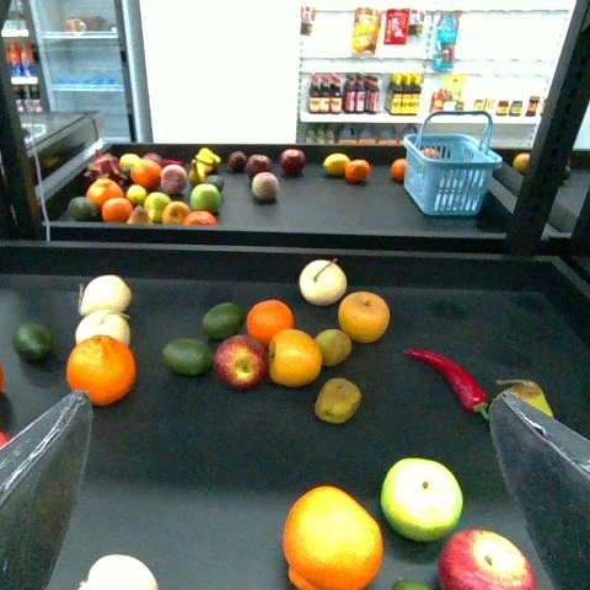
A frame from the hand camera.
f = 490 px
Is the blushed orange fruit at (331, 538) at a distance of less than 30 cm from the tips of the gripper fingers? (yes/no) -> No
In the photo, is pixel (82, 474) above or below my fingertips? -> Below
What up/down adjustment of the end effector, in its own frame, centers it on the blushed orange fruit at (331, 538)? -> 35.4 cm down
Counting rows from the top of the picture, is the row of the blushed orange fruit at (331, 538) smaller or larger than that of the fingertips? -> Larger
